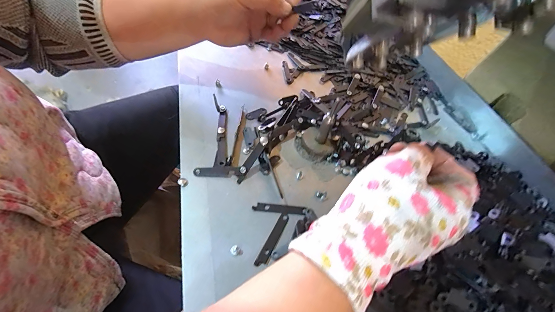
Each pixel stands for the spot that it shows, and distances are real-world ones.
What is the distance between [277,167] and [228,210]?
0.07 meters

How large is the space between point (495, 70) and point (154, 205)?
0.66 metres

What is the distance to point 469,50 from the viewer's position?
36.0cm

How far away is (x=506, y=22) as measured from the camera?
0.13 metres

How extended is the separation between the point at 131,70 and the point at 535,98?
1.69 m

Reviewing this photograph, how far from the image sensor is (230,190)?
10.20 inches

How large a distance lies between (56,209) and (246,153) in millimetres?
179

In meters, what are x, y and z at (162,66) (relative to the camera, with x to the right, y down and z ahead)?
(-0.678, -0.529, 1.560)

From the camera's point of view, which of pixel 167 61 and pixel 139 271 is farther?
pixel 167 61

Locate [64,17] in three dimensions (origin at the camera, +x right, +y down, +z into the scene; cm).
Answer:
(-22.4, -14.6, 27.8)

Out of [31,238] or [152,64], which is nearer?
[31,238]

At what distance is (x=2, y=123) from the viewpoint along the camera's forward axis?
199 mm

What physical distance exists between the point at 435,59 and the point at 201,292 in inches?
18.27

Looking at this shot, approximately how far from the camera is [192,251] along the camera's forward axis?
0.720 feet

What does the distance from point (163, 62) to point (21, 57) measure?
1399mm

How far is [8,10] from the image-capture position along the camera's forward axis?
0.844 ft

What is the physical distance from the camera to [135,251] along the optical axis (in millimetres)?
478

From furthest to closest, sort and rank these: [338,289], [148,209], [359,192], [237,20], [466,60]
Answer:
[148,209] > [466,60] > [237,20] > [359,192] > [338,289]

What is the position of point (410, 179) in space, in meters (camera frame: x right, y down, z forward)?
(0.079, 0.014, 0.157)

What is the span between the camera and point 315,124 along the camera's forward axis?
0.32m

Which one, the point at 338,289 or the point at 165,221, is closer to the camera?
the point at 338,289

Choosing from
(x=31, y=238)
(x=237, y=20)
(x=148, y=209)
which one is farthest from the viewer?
(x=148, y=209)

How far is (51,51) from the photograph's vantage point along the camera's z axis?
0.975 ft
